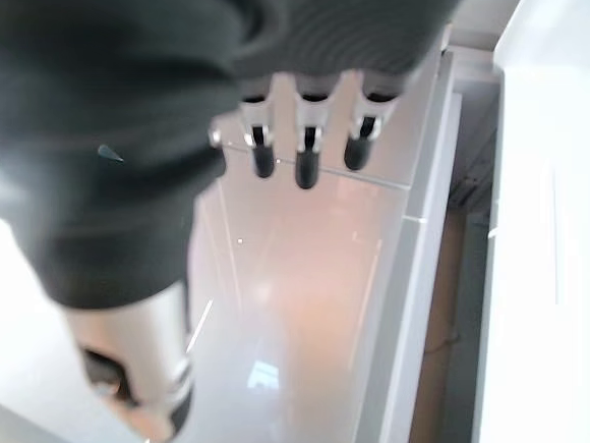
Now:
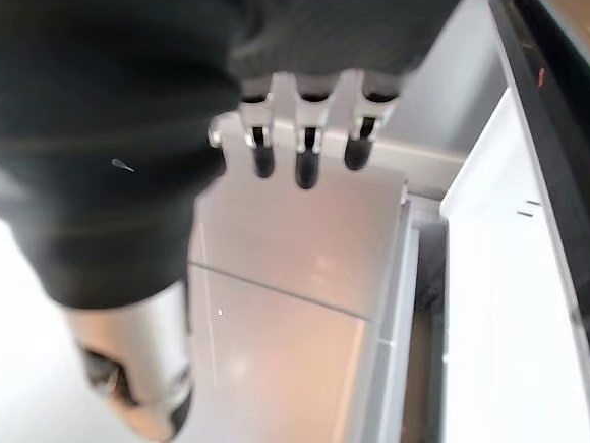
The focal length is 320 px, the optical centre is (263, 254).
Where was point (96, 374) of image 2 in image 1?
on the gripper
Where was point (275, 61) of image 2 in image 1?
on the gripper
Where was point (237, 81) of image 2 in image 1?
on the gripper
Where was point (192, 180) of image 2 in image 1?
on the gripper
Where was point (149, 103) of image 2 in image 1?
on the gripper
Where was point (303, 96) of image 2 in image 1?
on the gripper
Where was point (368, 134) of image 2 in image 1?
on the gripper
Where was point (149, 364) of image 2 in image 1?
on the gripper
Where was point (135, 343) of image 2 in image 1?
on the gripper
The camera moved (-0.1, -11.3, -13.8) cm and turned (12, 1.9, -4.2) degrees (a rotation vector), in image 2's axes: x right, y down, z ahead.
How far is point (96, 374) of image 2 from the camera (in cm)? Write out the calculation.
Match in image 1: it moves with the camera, so can't triangulate
Depth: about 9.5 cm
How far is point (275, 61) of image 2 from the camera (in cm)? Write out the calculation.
Match in image 1: it moves with the camera, so can't triangulate
Depth: about 6.7 cm
